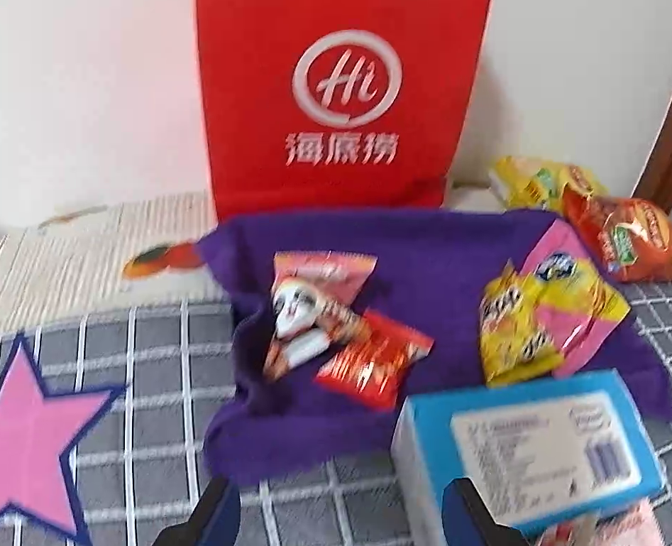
Of the spot at x=118, y=463 and the spot at x=214, y=304, nearest the camera position is the spot at x=118, y=463.
From the lens, the spot at x=607, y=338 is about 324 mm away.
From where the picture was taken, the spot at x=573, y=249 is about 330 mm away.
The real-world distance between the spot at x=562, y=478 and the spot at x=573, y=249 is approximately 208 mm.
Checking the spot at x=562, y=478 against the spot at x=235, y=65, the farther from the camera turns out to be the spot at x=235, y=65.
The Euclidean distance from the spot at x=118, y=463 to the spot at x=607, y=338 measures 392 mm.
The estimated depth of the spot at x=355, y=228 from the camera is 388 mm.
